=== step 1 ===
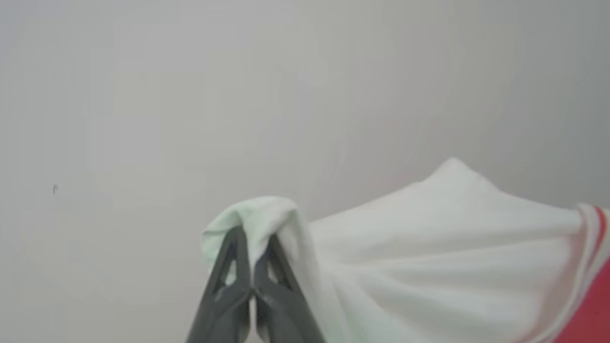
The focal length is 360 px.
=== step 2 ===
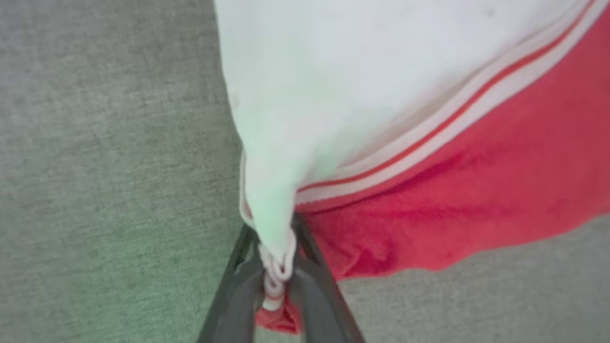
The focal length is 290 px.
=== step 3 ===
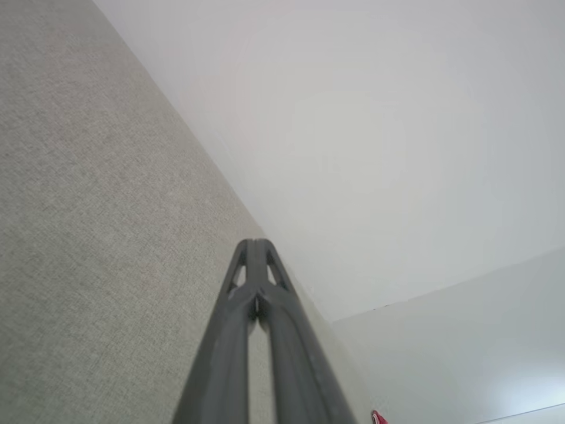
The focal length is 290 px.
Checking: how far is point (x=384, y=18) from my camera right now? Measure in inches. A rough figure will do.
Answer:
Approximately 18 inches.
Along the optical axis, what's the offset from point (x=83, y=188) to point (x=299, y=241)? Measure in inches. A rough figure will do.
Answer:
21 inches more distance.
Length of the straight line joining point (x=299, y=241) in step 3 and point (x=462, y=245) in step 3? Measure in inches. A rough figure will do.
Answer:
Roughly 15 inches.
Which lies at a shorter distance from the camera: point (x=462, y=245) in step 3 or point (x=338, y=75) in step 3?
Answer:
Point (x=338, y=75) in step 3 is the nearer one.
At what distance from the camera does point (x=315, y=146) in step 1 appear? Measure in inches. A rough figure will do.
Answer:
About 17 inches from the camera.
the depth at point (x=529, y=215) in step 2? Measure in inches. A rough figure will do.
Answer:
Somewhere near 4 inches.
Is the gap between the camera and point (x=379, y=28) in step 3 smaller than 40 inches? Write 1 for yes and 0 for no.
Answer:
1
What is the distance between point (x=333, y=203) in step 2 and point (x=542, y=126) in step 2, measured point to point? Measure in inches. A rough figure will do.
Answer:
Approximately 3 inches.
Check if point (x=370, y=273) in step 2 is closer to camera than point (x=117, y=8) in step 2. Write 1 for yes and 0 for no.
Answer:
0
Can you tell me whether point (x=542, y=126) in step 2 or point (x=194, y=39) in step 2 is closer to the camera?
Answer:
point (x=194, y=39) in step 2
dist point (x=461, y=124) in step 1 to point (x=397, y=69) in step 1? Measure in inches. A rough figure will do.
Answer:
Straight line: 4 inches.
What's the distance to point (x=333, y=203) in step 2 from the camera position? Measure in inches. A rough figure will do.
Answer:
About 4 inches.
